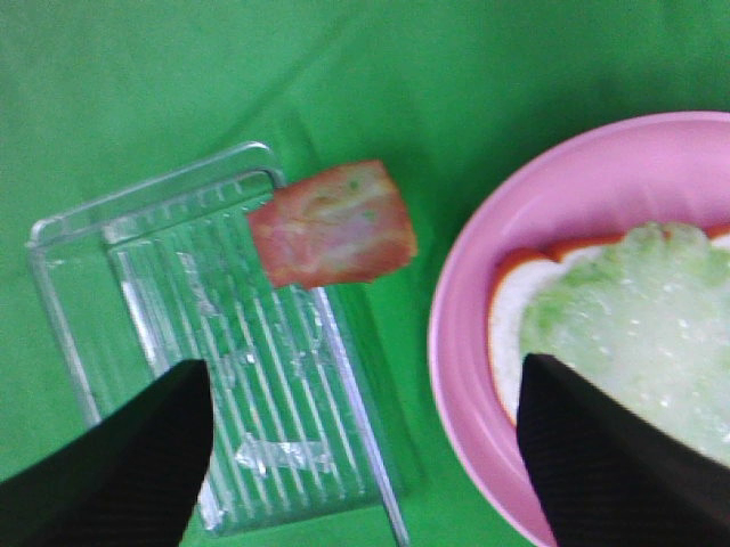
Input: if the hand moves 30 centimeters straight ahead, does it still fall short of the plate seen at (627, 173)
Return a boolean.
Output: False
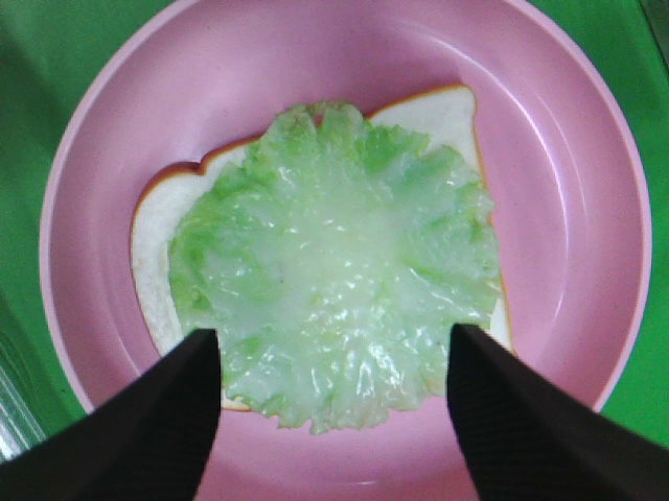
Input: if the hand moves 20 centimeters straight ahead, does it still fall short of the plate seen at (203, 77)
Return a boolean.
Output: False
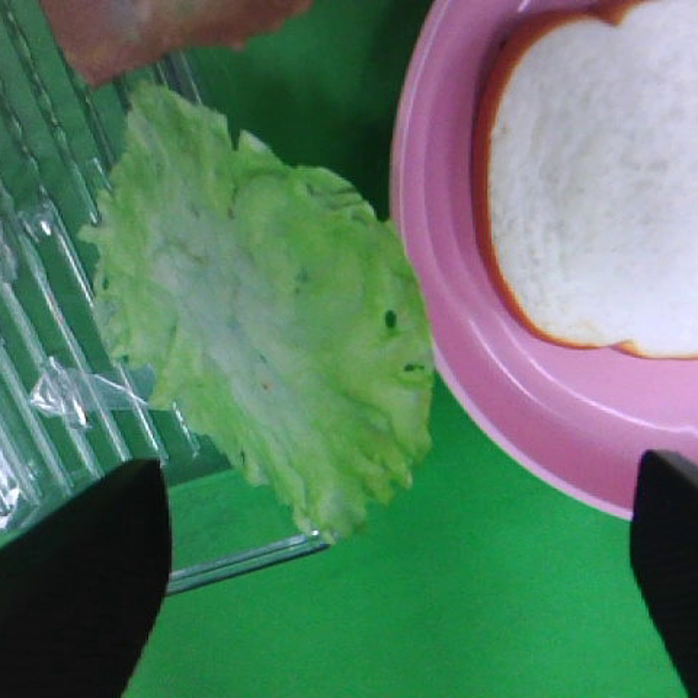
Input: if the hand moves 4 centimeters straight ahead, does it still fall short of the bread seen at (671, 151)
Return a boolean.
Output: True
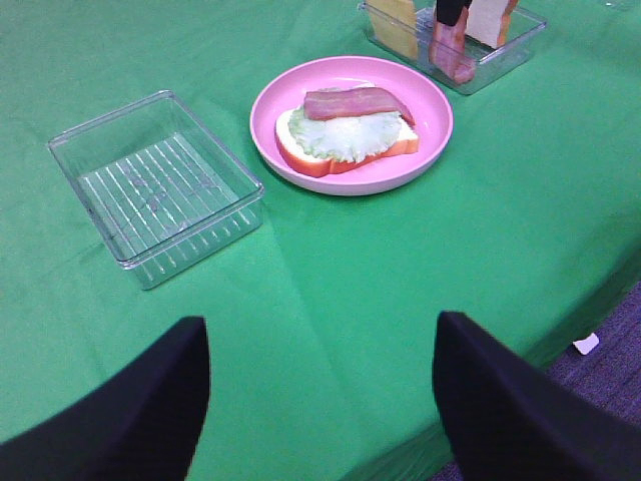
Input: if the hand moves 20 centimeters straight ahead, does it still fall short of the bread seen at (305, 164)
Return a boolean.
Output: True
